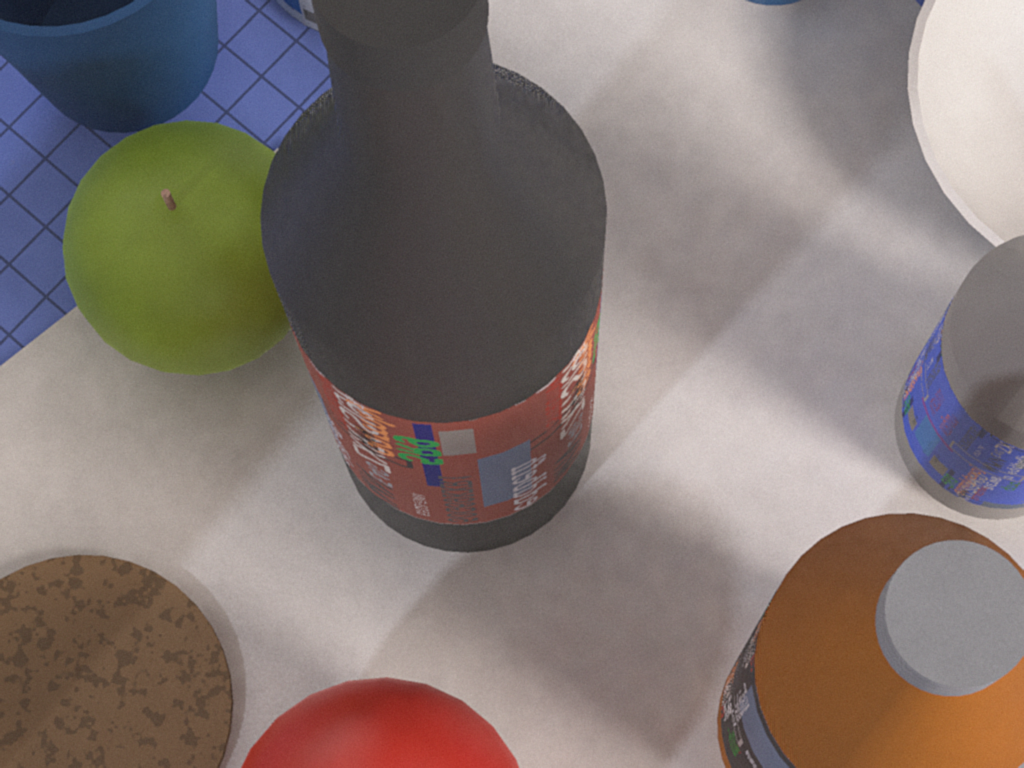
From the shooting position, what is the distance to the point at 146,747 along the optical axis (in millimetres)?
605

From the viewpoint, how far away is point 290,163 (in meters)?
0.438

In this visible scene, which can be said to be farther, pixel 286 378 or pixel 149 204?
pixel 286 378

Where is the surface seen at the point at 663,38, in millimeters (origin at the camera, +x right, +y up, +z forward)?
(49, 111, 669)

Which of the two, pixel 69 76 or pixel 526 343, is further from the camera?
pixel 69 76

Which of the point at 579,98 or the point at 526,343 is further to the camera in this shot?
the point at 579,98

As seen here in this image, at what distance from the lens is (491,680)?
613mm

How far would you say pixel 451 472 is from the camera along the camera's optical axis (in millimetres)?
525

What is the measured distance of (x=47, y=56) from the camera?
0.586 m

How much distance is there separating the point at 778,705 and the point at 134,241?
8.99 inches

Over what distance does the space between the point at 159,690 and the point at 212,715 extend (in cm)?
1.7

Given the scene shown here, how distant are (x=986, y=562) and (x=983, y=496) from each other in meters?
0.182

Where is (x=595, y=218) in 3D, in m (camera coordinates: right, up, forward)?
(0.018, 0.036, 0.448)

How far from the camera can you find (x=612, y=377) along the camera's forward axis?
0.638 metres

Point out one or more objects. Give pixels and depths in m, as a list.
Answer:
- bottle (441,272): 0.419 m

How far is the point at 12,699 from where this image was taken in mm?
610

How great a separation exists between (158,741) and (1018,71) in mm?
337

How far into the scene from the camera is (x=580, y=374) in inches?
19.98
